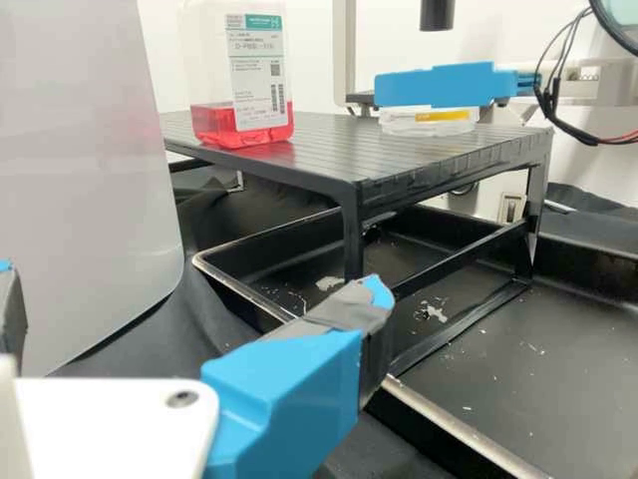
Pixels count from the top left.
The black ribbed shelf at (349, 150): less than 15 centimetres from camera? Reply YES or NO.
NO
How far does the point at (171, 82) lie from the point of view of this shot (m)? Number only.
1.079
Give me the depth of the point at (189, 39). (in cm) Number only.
36.7
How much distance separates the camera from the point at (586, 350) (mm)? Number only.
337
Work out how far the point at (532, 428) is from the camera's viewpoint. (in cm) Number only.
27.2
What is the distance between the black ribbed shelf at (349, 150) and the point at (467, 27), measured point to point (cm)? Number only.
54.1
